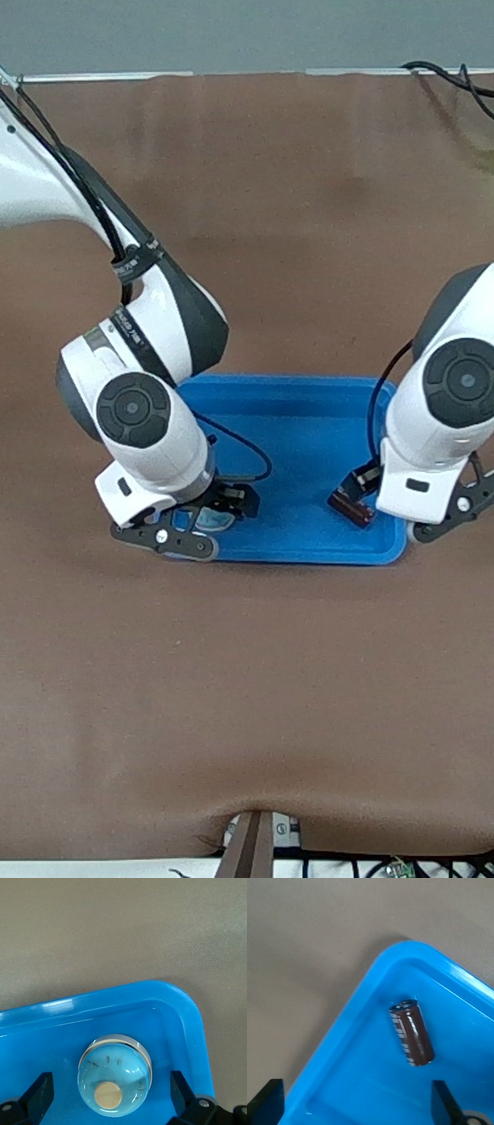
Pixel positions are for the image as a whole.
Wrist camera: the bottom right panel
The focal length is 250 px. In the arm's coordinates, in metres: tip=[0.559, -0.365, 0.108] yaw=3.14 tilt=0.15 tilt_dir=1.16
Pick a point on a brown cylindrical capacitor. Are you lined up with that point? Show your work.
Brown cylindrical capacitor: pixel (411, 1032)
Going straight down, the gripper lands at: (369, 1033)
Error right in the image ≈ 0.041 m
Error up in the image ≈ 0.011 m
Image right, in the arm's axes = (cos(yaw), sin(yaw)) = (cos(3.14), sin(3.14)) = (-1.000, 0.002)
Image up, in the arm's axes = (-sin(yaw), cos(yaw)) = (-0.002, -1.000)
Move = error right * image right + error up * image up = 0.041 * (-1.000, 0.002) + 0.011 * (-0.002, -1.000) = (-0.041, -0.011) m
Target = tip + move = (0.559, -0.365) + (-0.041, -0.011) = (0.518, -0.376) m
Length of the move = sqrt((-0.041)^2 + (-0.011)^2) = 0.042 m
Lined up (within 0.02 m)? 0.042 >= 0.02, so no
